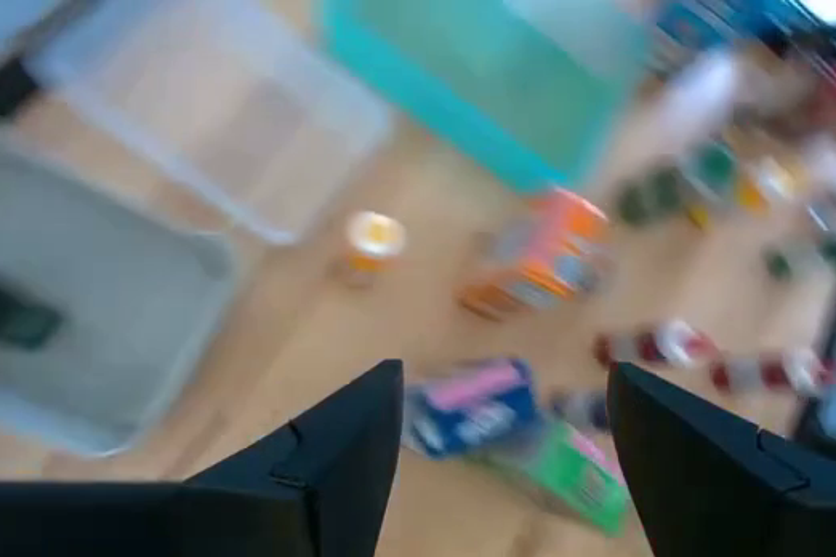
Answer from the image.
### After a 50 cm push forward along its pointing axis, is the end effector still shy of the orange carton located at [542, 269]?
nope

### how far is the orange carton off the gripper centerline, left or right in centimetres? Just the number. Count right as positive.
4.3

